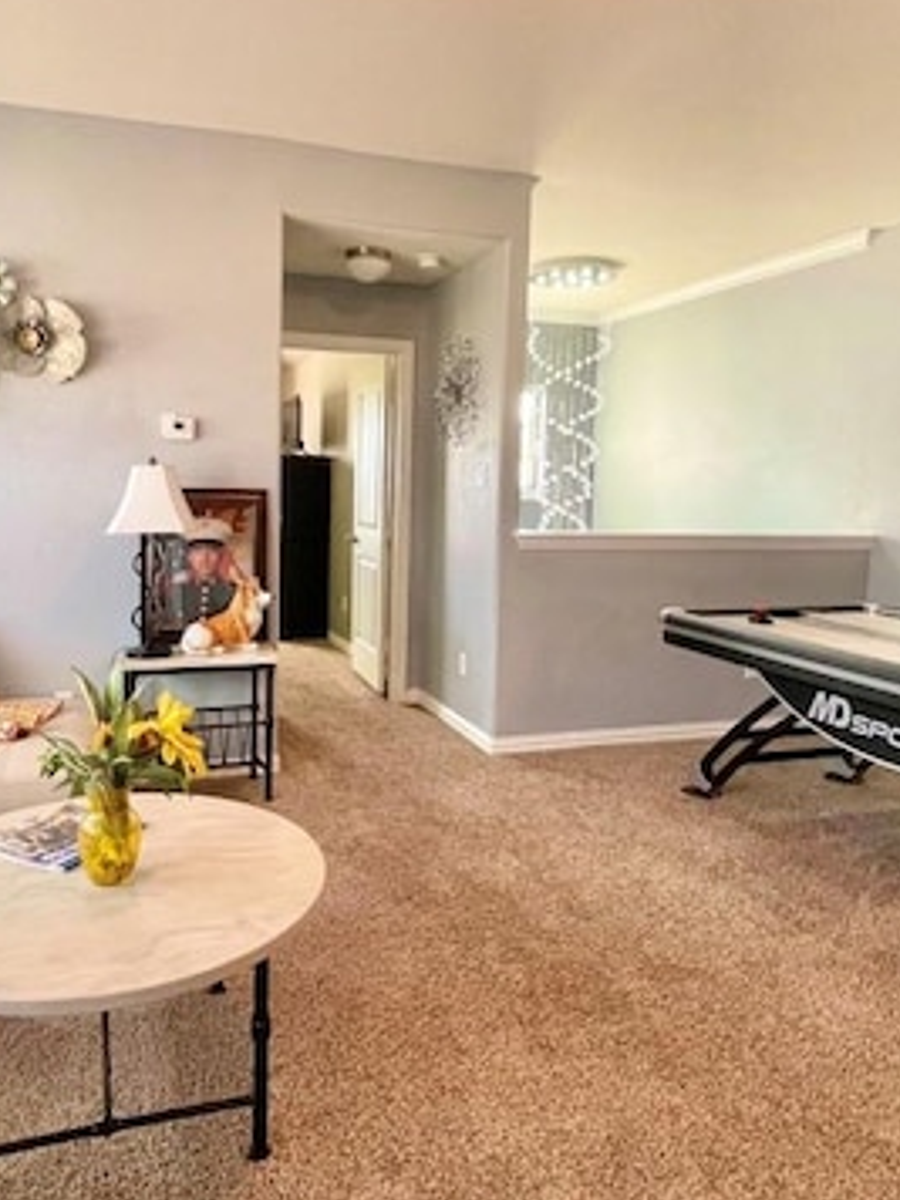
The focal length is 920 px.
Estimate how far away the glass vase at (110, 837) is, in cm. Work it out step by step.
Edges: (115, 789), (107, 887)
Physical size ≈ 18.8 cm
Apparent size = √((115 − 107)² + (887 − 789)²) = 98 px
Distance from the camera = focal length × physical size ÷ apparent size = 920 × 18.8 ÷ 98 = 176.5 cm
